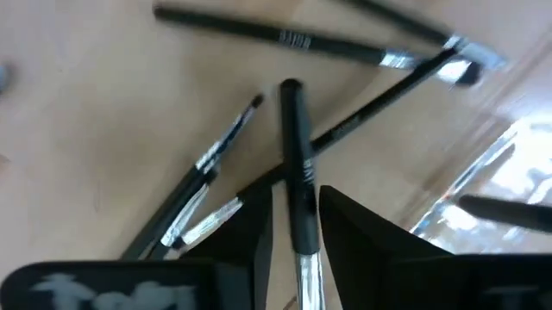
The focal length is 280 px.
> Can u tell how long the thin black brush handle seen at [297, 164] is
No need to be exact.
About 66 millimetres
> Jaw opening for the thin black brush handle seen at [297, 164]? No need to be exact.
About 11 millimetres
